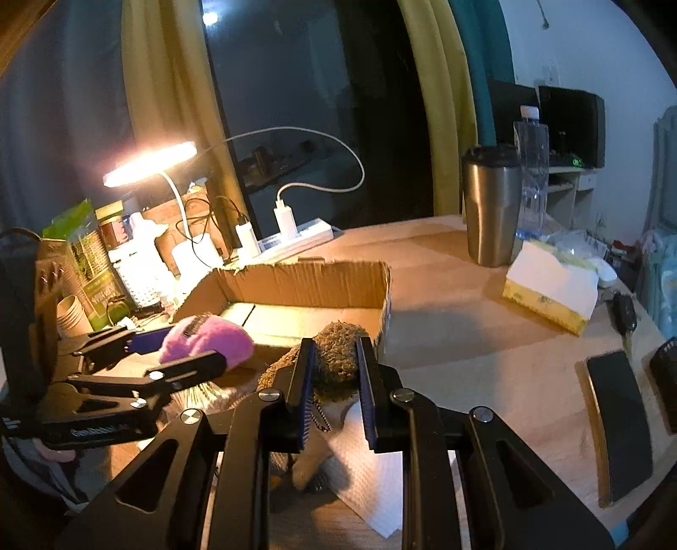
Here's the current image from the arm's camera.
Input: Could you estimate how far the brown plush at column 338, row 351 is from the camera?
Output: 0.113 m.
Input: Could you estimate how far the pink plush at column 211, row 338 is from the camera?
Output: 0.149 m.
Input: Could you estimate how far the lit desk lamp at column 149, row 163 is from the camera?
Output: 0.279 m.
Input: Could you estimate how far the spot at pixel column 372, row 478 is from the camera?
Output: 0.153 m.
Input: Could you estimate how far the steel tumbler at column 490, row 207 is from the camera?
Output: 0.288 m.
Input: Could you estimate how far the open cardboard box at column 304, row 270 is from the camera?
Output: 0.320 m.
